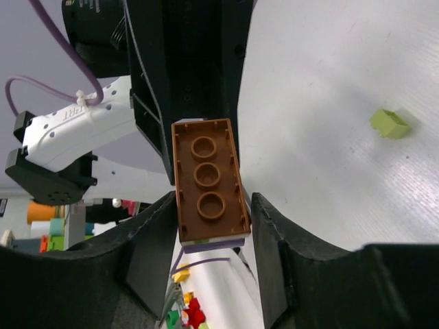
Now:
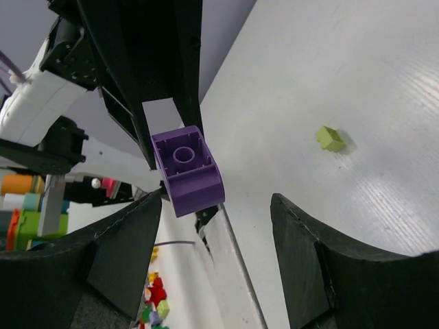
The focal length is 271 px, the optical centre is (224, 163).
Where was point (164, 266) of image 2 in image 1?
[199, 286]
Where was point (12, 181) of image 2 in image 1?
[36, 209]
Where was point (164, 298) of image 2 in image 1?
[204, 321]
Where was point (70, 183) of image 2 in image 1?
[90, 206]
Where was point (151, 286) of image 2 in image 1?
[187, 307]
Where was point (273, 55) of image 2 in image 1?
[295, 38]
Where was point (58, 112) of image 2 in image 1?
moved
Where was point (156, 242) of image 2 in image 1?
[186, 261]
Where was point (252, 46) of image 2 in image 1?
[268, 33]
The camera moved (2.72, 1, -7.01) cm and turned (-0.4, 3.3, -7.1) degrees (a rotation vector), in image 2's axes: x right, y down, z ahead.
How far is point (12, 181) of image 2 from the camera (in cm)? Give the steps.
In image 1: (36, 209)
Lens distortion: small
With the camera's turn undone = (36, 209) rotated by (0.4, -3.3, 7.1) degrees = (8, 183)
Disparity in x = 8 − 12 = -4 px, too small to triangulate
Estimated depth ≈ 236.0 cm
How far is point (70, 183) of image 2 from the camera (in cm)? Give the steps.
In image 1: (90, 206)
Lens distortion: small
With the camera's turn undone = (90, 206) rotated by (0.4, -3.3, 7.1) degrees = (66, 187)
Disparity in x = 66 − 70 = -4 px, too small to triangulate
Estimated depth ≈ 128.1 cm
